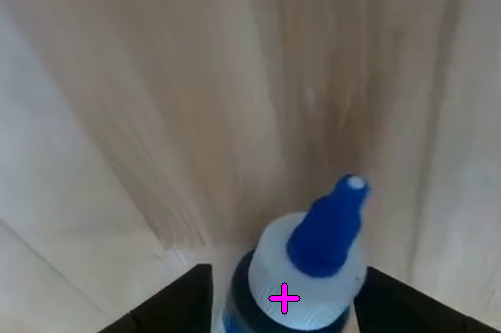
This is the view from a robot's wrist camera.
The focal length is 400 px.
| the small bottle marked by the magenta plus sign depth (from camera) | 87 mm. |
